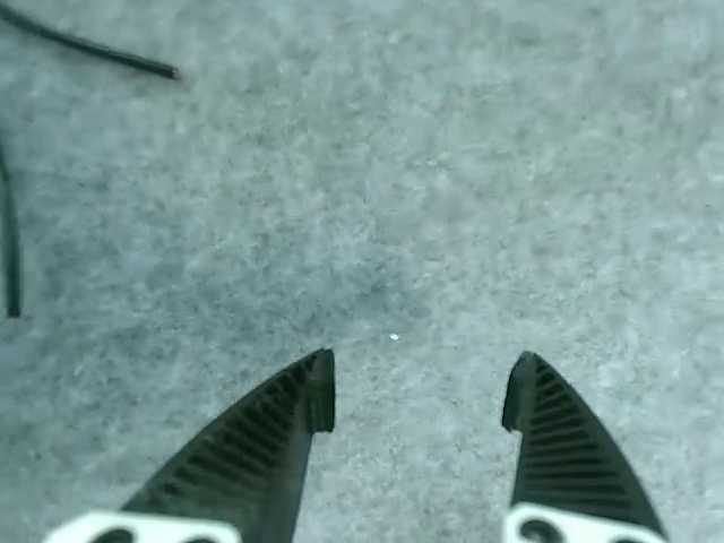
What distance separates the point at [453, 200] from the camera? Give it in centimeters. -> 14.9
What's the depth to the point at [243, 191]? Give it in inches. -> 5.8
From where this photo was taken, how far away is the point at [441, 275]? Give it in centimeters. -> 15.1
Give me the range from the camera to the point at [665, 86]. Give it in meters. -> 0.149
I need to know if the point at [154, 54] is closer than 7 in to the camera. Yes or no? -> yes
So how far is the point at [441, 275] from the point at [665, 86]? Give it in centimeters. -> 8.5
